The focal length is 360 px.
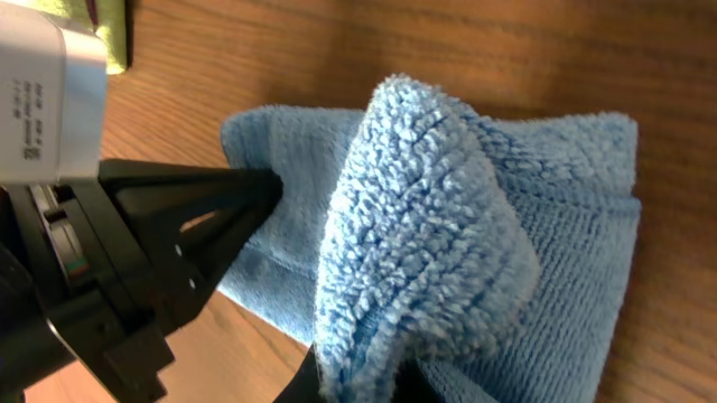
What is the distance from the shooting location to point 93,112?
0.332ft

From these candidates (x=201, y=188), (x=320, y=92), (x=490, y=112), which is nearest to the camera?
(x=490, y=112)

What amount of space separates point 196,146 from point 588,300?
0.782ft

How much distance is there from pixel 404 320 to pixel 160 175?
0.126 meters

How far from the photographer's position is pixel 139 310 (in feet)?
0.387

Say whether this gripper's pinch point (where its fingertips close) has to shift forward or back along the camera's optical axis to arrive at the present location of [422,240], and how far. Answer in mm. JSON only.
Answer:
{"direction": "back", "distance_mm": 18}

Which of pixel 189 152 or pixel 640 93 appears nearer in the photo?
pixel 640 93

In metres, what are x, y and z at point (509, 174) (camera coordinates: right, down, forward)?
(0.044, -0.007, 0.104)

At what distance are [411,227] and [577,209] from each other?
0.185 feet

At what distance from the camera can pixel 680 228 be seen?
0.340ft

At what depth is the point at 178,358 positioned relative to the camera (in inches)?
10.81

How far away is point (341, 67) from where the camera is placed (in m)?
0.174

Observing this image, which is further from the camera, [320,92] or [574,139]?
[320,92]

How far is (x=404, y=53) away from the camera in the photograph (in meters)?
0.153

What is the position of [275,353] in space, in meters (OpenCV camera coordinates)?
(-0.046, 0.089, 0.209)

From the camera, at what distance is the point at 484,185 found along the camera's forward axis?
3.13 inches

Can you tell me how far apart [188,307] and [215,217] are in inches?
1.79

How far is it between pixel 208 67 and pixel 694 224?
253 millimetres

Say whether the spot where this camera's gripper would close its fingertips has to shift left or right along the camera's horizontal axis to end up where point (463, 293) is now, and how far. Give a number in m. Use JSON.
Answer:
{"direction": "right", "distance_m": 0.022}

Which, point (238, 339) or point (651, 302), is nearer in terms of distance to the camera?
point (651, 302)

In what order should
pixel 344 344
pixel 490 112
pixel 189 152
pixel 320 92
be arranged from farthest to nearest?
1. pixel 189 152
2. pixel 320 92
3. pixel 490 112
4. pixel 344 344

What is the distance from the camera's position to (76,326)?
0.101 m

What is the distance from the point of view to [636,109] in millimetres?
109

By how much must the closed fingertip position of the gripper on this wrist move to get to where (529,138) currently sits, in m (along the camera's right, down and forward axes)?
(0.050, -0.052, 0.009)

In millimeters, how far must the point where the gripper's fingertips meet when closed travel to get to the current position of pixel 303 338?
87

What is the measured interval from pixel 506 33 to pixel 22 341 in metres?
0.191

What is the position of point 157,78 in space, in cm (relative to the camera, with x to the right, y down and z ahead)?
(-15.3, -9.3, 27.9)
